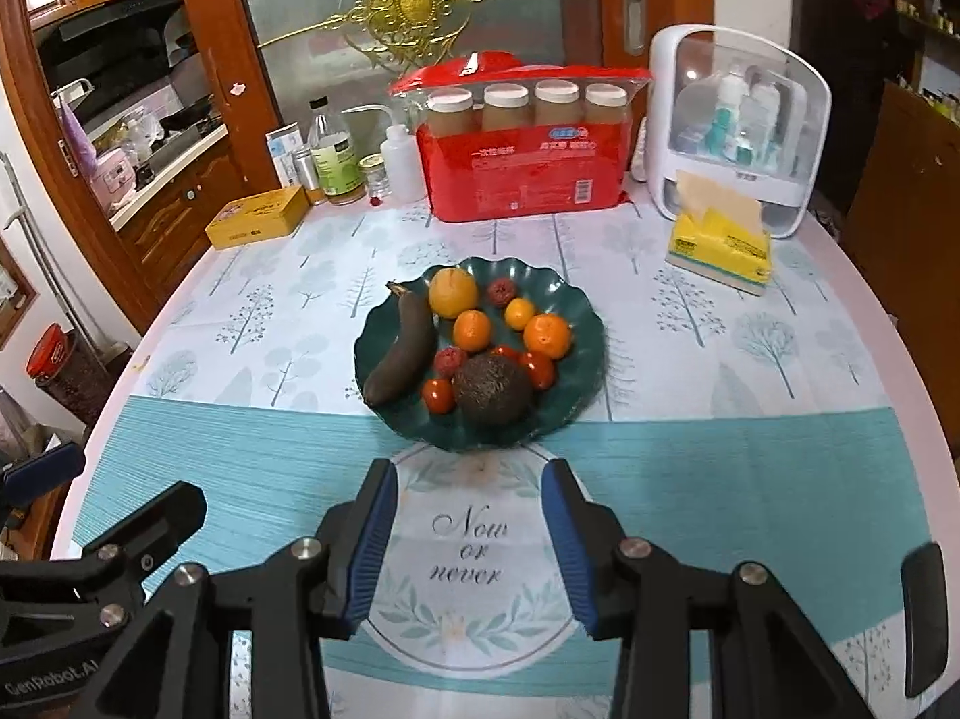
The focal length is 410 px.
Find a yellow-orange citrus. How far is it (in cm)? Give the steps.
Pixel: (452, 293)
Endpoints: (429, 303), (474, 281)
Apparent size = √((474 − 429)² + (303 − 281)²) = 50 px
True size ≈ 5.2 cm
Depth = focal length × true size ÷ apparent size = 410 × 5.2 ÷ 50 = 42.6 cm
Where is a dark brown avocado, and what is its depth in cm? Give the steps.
Pixel: (493, 388)
Endpoints: (456, 404), (529, 376)
Apparent size = √((529 − 456)² + (404 − 376)²) = 78 px
True size ≈ 6.2 cm
Depth = focal length × true size ÷ apparent size = 410 × 6.2 ÷ 78 = 32.6 cm
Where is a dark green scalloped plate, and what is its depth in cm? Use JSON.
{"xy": [582, 370], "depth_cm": 36.2}
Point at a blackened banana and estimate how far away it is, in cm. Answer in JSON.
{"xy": [404, 347], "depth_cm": 38.3}
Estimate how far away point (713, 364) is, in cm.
36.9
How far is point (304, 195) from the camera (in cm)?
66.3
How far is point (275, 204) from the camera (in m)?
0.621
